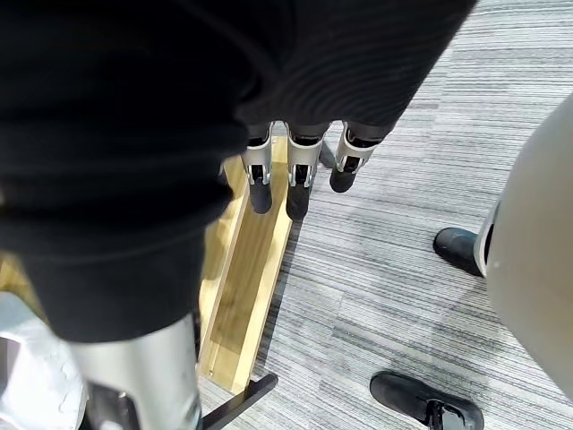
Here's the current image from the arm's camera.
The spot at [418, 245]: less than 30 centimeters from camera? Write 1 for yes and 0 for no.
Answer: 0
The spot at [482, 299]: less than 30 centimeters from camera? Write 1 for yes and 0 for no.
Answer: 0
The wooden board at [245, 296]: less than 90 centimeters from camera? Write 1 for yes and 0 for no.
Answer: 1
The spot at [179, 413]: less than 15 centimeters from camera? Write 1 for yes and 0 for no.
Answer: 1
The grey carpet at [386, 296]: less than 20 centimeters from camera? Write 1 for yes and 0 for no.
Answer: 0
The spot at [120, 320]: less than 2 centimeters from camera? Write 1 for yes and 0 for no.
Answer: 0
